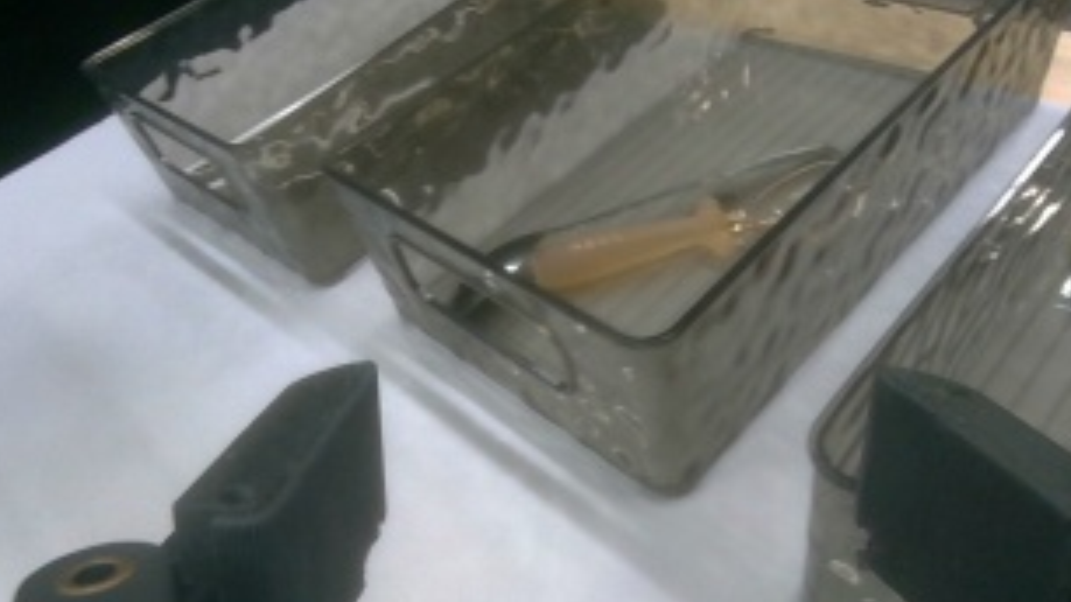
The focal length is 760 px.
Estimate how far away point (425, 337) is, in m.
0.31
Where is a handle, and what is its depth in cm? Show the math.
Pixel: (582, 257)
Endpoints: (531, 265), (734, 223)
Size in pixels = √((734 - 531)² + (265 - 223)²) = 207 px
Real size ≈ 8.3 cm
Distance from the camera = focal length · real size / size in pixels = 760 · 8.3 / 207 = 30.5 cm
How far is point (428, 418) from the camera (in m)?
0.28
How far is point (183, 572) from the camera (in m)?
0.07
